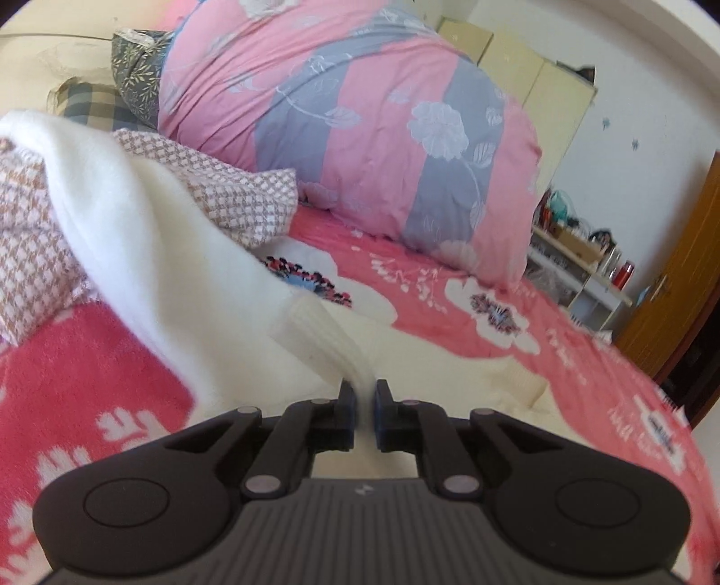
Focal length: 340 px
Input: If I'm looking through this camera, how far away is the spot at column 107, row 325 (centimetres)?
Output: About 19.9 cm
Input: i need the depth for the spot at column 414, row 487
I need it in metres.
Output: About 0.060 m
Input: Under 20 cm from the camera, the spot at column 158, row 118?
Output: No
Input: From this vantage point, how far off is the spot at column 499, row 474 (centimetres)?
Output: About 6.8 cm
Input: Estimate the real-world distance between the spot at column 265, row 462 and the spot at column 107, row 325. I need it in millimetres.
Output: About 213 mm
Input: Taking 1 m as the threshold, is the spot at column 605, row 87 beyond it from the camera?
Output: Yes
